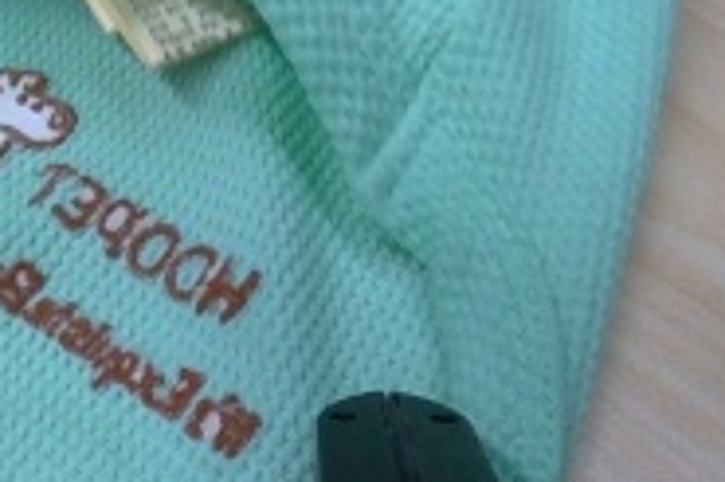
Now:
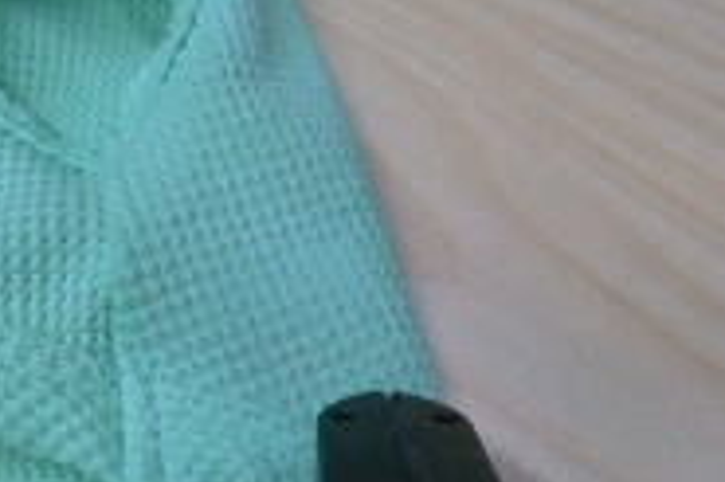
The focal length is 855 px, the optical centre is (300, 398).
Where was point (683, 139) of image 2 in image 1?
out of view
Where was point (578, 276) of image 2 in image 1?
out of view
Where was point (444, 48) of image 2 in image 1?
out of view
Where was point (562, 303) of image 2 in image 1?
out of view
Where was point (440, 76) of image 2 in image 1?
out of view
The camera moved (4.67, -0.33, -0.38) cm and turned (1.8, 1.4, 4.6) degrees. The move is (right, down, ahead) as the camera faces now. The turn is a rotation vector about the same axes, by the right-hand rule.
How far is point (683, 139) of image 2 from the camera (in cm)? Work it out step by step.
In image 1: out of view, so can't triangulate
Estimated depth ≈ 14.0 cm
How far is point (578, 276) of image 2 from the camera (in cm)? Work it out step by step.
In image 1: out of view, so can't triangulate
Estimated depth ≈ 13.0 cm
